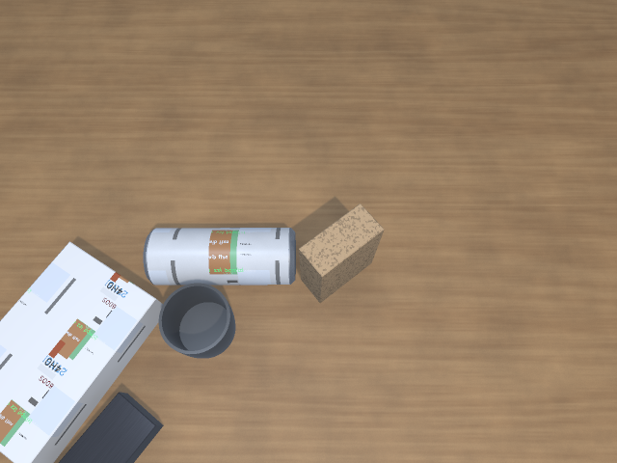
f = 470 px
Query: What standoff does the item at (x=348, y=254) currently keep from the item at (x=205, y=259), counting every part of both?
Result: 0.005 metres.
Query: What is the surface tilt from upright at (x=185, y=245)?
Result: 87 degrees.
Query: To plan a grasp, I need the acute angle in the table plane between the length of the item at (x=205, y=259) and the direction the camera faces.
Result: 89 degrees.
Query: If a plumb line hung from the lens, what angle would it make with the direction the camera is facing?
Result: 22 degrees.
